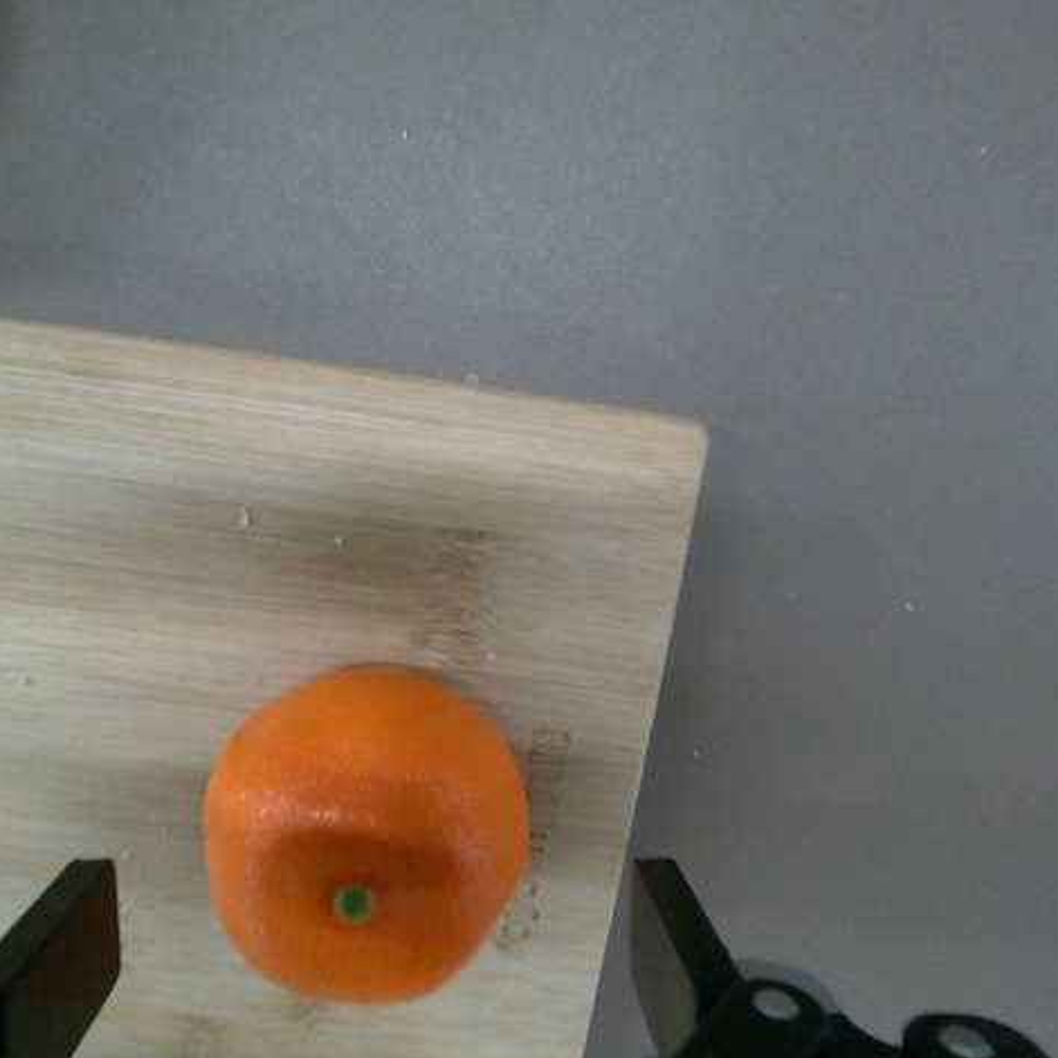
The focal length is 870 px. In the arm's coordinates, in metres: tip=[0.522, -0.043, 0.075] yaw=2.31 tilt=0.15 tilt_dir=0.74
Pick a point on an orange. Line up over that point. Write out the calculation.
Orange: at (365, 834)
Where the gripper would land: (380, 850)
Error right in the image ≈ -0.003 m
Error up in the image ≈ 0.003 m
Image right, in the arm's axes = (cos(yaw), sin(yaw)) = (cos(2.31), sin(2.31)) = (-0.674, 0.739)
Image up, in the arm's axes = (-sin(yaw), cos(yaw)) = (-0.739, -0.674)
Move = error right * image right + error up * image up = -0.003 * (-0.674, 0.739) + 0.003 * (-0.739, -0.674) = (0.000, -0.004) m
New position = tip + move = (0.522, -0.043) + (0.000, -0.004) = (0.522, -0.047) m
Length of the move = sqrt(0.000^2 + (-0.004)^2) = 0.004 m
Already lined up (within 0.02 m)? 0.004 < 0.02, so yes
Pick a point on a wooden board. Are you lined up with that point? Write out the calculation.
Wooden board: at (156, 585)
Where the gripper would land: (380, 850)
Error right in the image ≈ -0.058 m
Error up in the image ≈ 0.040 m
Image right, in the arm's axes = (cos(yaw), sin(yaw)) = (cos(2.31), sin(2.31)) = (-0.674, 0.739)
Image up, in the arm's axes = (-sin(yaw), cos(yaw)) = (-0.739, -0.674)
Move = error right * image right + error up * image up = -0.058 * (-0.674, 0.739) + 0.040 * (-0.739, -0.674) = (0.010, -0.070) m
New position = tip + move = (0.522, -0.043) + (0.010, -0.070) = (0.532, -0.113) m
Length of the move = sqrt(0.010^2 + (-0.070)^2) = 0.071 m
Lined up (within 0.02 m)? 0.071 >= 0.02, so no
